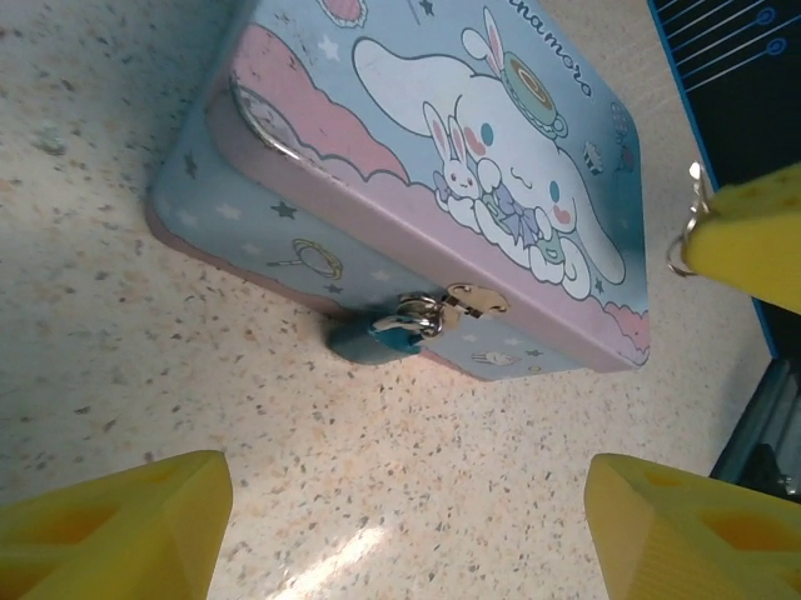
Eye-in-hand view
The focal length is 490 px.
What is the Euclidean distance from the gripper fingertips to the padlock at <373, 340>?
Distance is 79 millimeters.
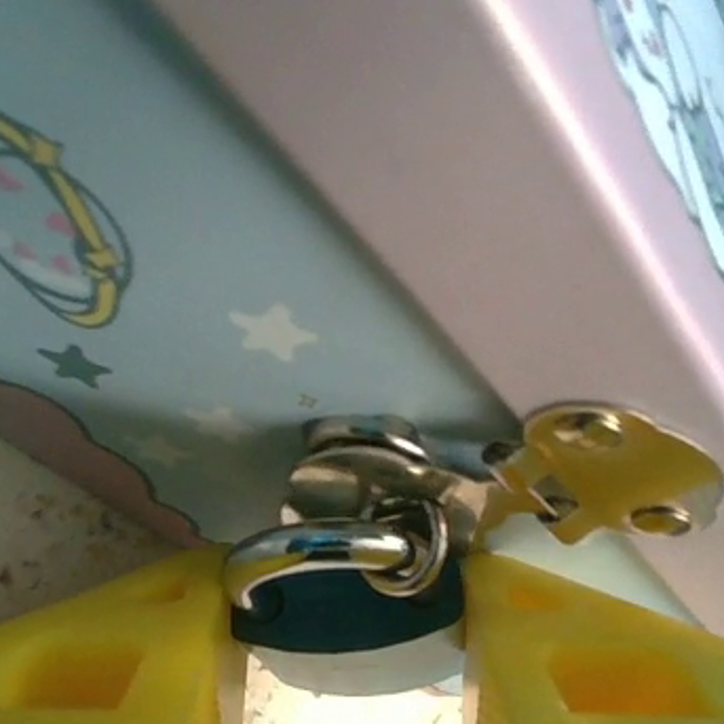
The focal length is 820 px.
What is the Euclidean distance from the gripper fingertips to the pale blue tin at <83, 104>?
Distance is 65 millimeters.
